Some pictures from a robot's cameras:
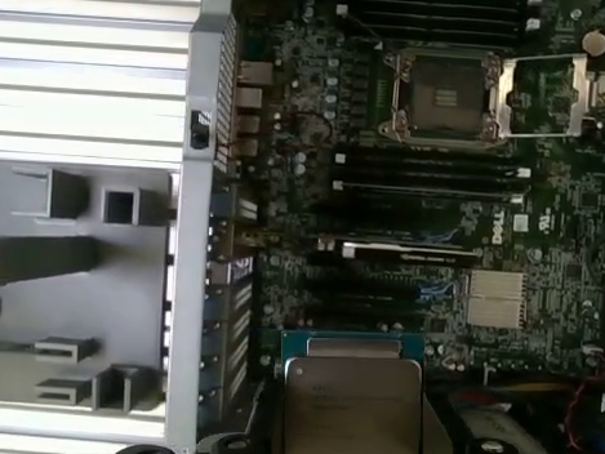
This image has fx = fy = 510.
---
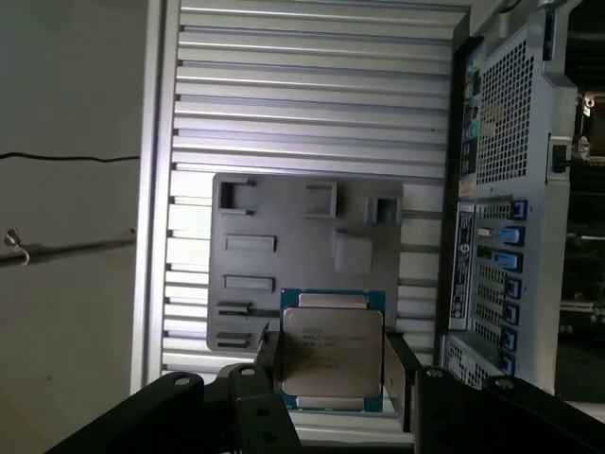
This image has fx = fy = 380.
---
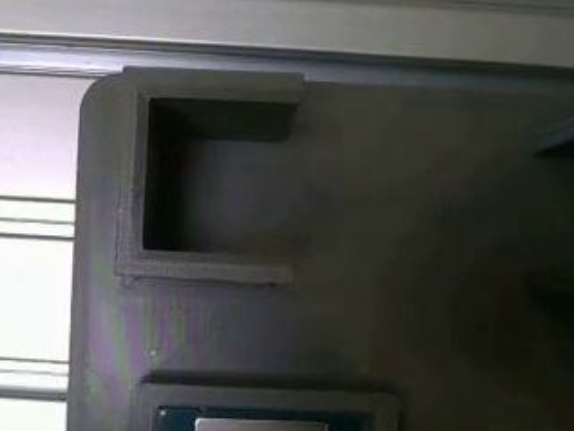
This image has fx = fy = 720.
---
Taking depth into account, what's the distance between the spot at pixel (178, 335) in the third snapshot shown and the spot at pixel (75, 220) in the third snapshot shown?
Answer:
around 3.7 centimeters
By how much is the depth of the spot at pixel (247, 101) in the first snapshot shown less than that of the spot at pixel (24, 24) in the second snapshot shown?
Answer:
89.3 centimeters
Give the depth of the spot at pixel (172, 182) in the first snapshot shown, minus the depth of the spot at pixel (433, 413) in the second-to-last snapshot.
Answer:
35.0 centimeters
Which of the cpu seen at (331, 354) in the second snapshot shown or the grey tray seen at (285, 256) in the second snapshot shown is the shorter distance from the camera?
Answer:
the cpu
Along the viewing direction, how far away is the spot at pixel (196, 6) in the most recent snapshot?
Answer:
around 17.9 centimeters
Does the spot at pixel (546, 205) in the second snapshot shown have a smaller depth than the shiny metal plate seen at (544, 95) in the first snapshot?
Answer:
yes
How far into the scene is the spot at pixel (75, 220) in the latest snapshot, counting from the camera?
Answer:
around 16.6 centimeters
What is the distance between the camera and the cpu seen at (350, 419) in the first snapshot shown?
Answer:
around 15.5 centimeters
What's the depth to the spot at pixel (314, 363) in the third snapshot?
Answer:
around 16.8 centimeters
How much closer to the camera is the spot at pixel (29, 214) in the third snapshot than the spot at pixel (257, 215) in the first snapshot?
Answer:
23.3 centimeters
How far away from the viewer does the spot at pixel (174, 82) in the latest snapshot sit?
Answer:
around 13.4 centimeters
